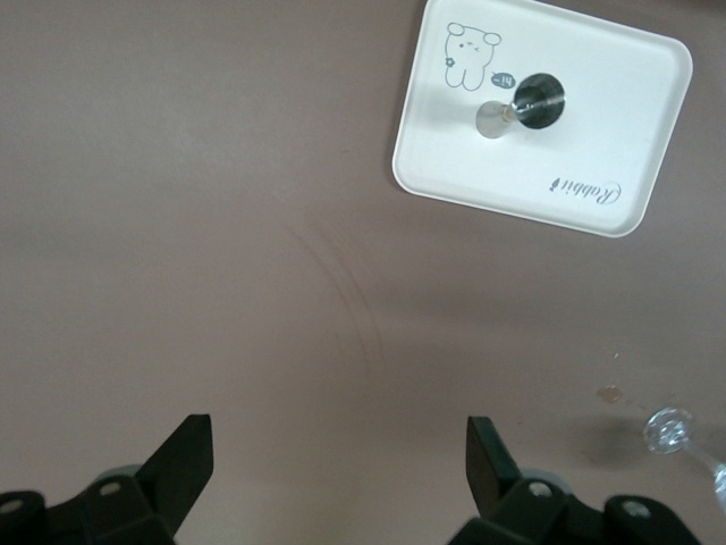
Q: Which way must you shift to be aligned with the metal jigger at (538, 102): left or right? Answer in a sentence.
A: For the metal jigger at (538, 102), it's right.
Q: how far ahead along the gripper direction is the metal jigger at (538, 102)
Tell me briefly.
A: The metal jigger at (538, 102): 237 millimeters.
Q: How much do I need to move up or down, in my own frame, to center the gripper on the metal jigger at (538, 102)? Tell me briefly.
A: About 195 millimeters up.
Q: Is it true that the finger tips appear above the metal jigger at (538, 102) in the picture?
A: No.
